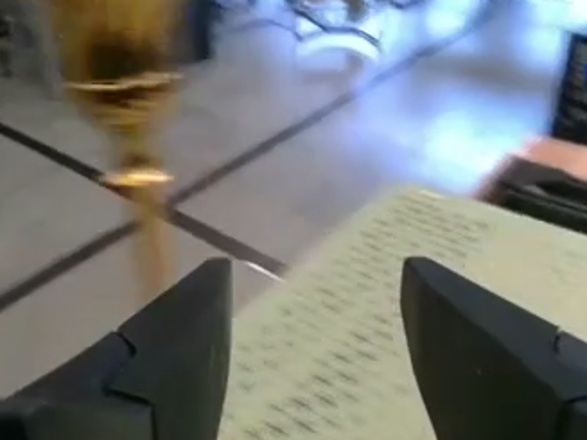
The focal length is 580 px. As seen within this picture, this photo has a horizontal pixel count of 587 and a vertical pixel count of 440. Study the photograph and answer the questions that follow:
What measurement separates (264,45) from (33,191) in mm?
1897

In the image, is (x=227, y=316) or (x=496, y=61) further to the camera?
(x=496, y=61)

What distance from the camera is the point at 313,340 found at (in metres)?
0.291

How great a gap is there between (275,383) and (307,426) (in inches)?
1.02

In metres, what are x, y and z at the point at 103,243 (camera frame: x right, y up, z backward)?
(-0.666, -0.080, -2.008)

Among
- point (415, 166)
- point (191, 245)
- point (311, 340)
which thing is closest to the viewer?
point (311, 340)

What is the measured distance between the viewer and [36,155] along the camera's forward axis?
8.462ft

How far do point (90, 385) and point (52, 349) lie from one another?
5.653 ft

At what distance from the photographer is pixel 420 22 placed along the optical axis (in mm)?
4016

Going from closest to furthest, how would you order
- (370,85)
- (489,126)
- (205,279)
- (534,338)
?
1. (534,338)
2. (205,279)
3. (489,126)
4. (370,85)

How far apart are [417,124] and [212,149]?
0.952 meters

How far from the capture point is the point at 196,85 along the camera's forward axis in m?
3.174

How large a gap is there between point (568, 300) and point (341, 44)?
337.2 cm

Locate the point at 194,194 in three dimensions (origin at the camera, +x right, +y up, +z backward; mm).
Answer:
(-392, 101, -2283)

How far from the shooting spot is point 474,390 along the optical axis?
3.15 inches

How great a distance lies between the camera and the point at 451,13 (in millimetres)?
4134

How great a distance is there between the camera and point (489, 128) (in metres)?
2.649

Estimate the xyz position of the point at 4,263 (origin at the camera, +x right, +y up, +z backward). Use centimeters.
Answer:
(-98.3, -14.6, -193.6)

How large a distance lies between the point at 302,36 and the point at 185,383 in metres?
3.909

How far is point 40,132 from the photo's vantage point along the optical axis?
2.774 m

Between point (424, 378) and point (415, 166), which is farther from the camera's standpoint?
point (415, 166)

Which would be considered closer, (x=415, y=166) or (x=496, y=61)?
(x=415, y=166)

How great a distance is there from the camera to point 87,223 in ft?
6.924
